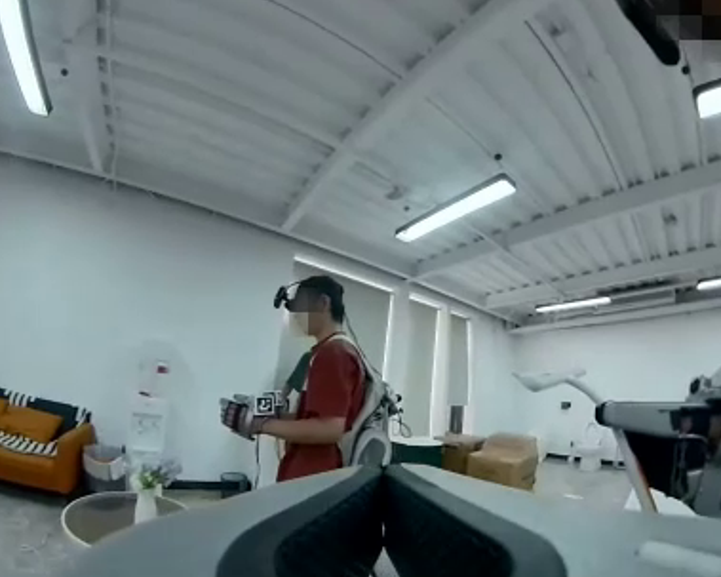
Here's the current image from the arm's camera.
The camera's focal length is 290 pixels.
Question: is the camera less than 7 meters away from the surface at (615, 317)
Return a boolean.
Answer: True

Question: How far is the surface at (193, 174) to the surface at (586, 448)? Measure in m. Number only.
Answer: 6.60

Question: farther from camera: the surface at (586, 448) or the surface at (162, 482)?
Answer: surface at (586, 448)

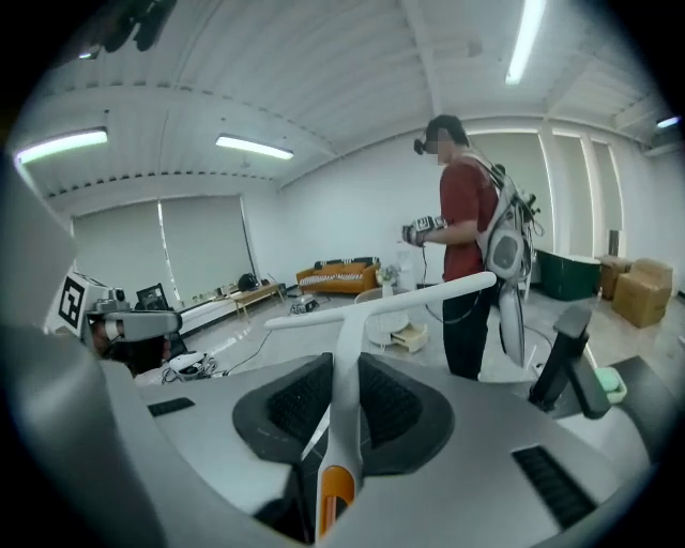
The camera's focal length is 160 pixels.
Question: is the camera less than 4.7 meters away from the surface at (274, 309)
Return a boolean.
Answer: True

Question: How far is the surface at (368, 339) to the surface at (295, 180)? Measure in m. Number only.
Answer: 3.93

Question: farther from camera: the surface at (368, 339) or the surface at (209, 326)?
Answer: surface at (209, 326)

